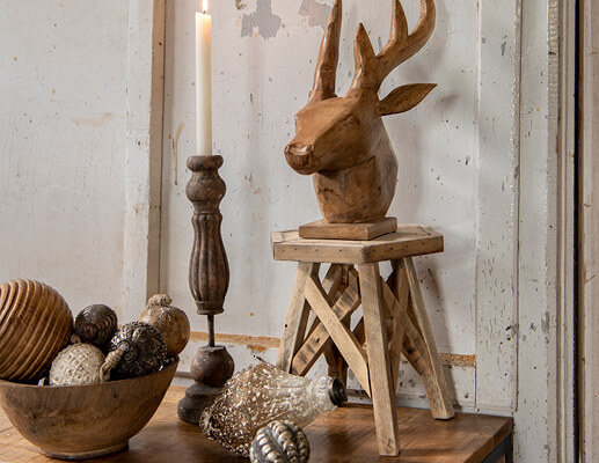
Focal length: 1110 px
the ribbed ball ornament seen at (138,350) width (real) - 0.08 m.
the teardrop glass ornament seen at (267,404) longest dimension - 0.20 m.
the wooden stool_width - 0.28 m.
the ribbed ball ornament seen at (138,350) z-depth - 1.49 m.
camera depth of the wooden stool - 1.50 m.
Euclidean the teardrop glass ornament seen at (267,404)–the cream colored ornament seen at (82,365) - 0.25 m.
